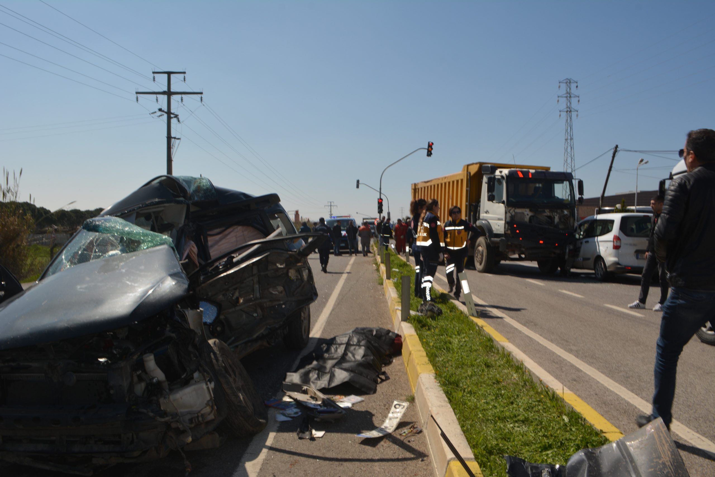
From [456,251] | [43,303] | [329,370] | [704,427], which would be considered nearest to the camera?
[43,303]

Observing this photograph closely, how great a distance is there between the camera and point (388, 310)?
9703 millimetres

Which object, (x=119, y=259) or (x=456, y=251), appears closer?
(x=119, y=259)

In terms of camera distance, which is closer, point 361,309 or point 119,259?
point 119,259

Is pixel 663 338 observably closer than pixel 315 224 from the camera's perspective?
Yes

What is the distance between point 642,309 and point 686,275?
6.94 m

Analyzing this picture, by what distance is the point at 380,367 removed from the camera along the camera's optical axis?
556 cm

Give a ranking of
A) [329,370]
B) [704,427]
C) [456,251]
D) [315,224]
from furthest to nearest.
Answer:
1. [315,224]
2. [456,251]
3. [329,370]
4. [704,427]

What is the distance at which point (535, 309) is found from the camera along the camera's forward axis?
9.37 meters

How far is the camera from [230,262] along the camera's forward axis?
14.8 feet

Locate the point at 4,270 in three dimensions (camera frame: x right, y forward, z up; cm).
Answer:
(-274, 394, -25)

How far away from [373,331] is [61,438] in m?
4.00

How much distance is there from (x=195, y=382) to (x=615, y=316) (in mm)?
7739

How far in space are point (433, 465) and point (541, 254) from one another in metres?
12.9

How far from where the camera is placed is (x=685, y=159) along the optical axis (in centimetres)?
344

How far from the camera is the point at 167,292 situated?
122 inches

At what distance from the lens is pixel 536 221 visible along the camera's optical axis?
15.3 metres

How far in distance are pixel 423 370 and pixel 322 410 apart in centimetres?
112

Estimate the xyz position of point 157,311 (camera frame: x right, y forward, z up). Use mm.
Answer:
(-1166, 2961, -424)

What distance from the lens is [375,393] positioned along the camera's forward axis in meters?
4.96

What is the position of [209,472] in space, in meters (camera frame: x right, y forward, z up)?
(-0.98, 3.36, -1.55)

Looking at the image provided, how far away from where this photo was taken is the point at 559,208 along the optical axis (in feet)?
51.3

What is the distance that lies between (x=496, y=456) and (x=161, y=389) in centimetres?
207
